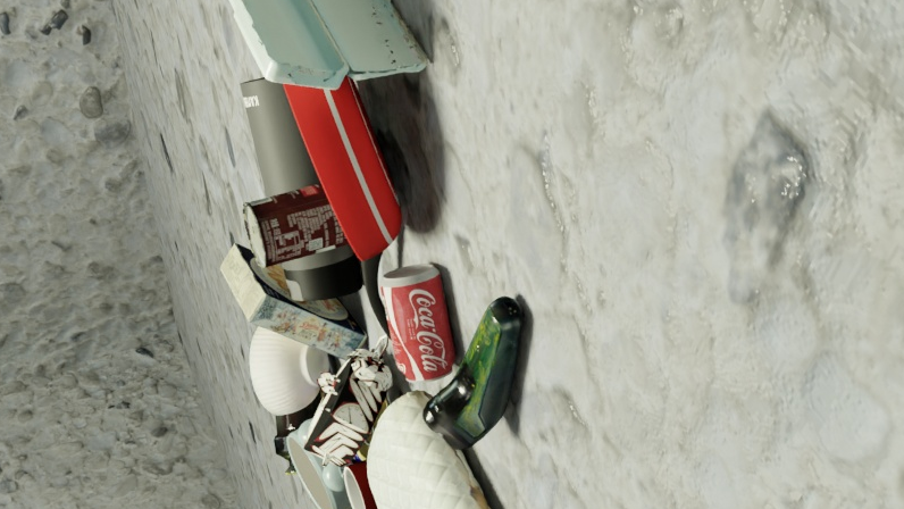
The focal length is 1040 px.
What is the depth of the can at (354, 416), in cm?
124.8
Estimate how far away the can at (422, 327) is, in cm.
92.0
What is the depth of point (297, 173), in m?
1.085
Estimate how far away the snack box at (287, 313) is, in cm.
123.5
